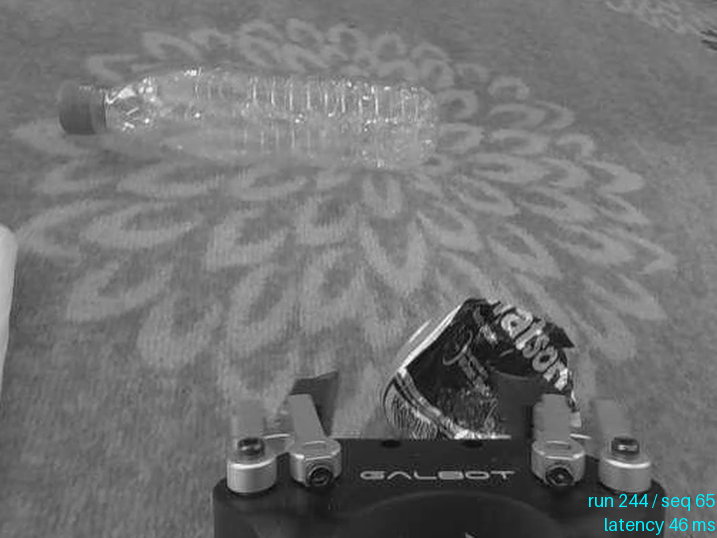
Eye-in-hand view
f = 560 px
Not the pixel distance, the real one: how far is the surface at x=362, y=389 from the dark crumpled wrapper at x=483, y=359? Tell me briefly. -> Just about 2.7 inches.
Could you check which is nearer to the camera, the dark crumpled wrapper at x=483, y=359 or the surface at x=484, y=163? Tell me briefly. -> the dark crumpled wrapper at x=483, y=359
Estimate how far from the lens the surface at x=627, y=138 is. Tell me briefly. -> Close to 20.2 inches.
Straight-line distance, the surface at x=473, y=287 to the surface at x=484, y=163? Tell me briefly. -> I'd say 5.5 inches.
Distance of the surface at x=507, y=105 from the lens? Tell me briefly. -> Around 20.3 inches.
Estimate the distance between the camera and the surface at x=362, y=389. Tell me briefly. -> The camera is 11.1 inches from the surface at x=362, y=389.
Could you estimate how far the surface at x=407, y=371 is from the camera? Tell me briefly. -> Roughly 9.3 inches.
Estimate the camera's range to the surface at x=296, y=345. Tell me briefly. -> Roughly 11.6 inches.
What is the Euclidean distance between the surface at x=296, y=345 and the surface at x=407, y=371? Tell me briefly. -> It comes to 3.1 inches.
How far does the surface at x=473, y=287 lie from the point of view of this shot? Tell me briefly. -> Estimated at 13.6 inches.
